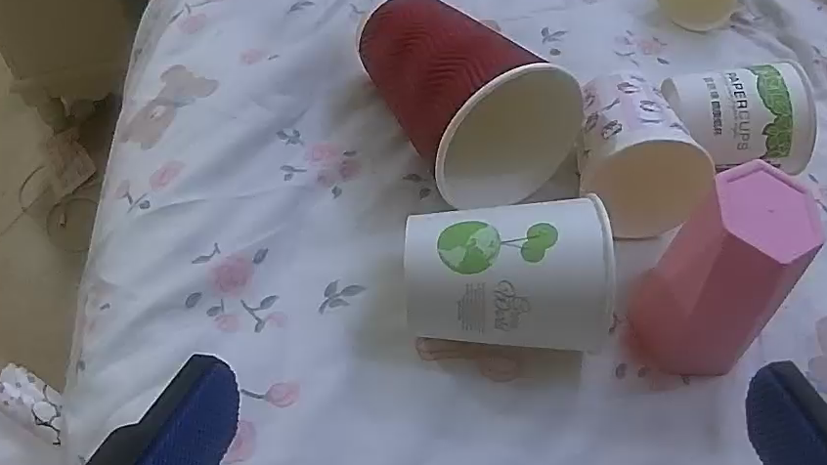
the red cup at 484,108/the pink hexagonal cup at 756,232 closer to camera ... pink hexagonal cup
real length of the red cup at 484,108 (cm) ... 13.0
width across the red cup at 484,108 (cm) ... 7.1
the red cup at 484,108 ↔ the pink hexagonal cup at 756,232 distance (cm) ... 12.8
